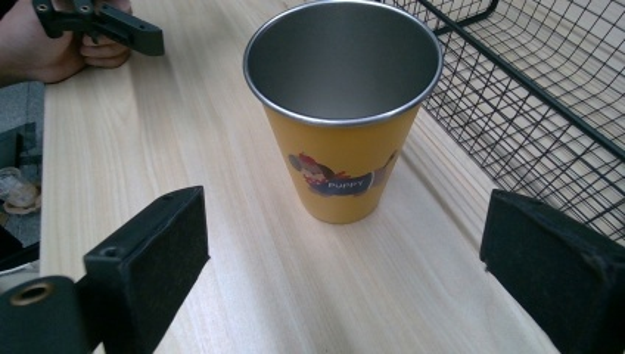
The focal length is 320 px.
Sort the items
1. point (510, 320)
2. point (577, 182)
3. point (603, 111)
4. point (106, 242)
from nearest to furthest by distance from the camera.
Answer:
point (106, 242) → point (510, 320) → point (577, 182) → point (603, 111)

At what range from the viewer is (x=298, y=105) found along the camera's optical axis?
0.641 feet

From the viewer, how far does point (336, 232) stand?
0.214 metres

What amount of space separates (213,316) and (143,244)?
0.484ft

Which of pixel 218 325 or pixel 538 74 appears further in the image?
pixel 538 74

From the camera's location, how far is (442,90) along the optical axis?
28.0 centimetres

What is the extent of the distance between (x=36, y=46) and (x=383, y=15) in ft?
0.993

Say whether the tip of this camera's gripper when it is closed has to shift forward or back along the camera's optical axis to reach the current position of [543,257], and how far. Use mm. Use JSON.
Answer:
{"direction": "back", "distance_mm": 42}

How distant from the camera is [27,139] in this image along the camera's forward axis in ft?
3.850

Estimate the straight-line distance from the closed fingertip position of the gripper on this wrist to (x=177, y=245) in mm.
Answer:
56

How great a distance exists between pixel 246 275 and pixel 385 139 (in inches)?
4.94

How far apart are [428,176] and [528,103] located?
118 millimetres

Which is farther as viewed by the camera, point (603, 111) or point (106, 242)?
point (603, 111)

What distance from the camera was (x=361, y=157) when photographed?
141 millimetres

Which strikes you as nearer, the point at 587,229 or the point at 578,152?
the point at 587,229

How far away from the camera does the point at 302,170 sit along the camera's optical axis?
0.536ft

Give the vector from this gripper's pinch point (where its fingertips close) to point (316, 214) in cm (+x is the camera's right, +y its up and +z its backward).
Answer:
(-0.6, -1.8, -9.9)

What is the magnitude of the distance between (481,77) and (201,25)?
0.298 m

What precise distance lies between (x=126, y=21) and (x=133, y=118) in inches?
3.55

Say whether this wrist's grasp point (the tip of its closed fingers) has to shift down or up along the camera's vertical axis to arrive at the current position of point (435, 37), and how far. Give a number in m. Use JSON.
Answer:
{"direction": "up", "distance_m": 0.067}

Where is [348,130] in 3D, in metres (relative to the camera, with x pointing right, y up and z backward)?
(0.014, 0.017, -0.121)

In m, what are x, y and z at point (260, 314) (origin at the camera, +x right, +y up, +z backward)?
(-0.031, -0.081, -0.188)

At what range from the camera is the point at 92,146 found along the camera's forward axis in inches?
10.56

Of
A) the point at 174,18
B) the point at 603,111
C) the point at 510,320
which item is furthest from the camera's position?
the point at 174,18

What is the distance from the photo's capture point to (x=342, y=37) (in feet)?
0.572

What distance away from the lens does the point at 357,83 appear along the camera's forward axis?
0.189 metres

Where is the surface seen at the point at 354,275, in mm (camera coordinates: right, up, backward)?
(26, -61, -198)
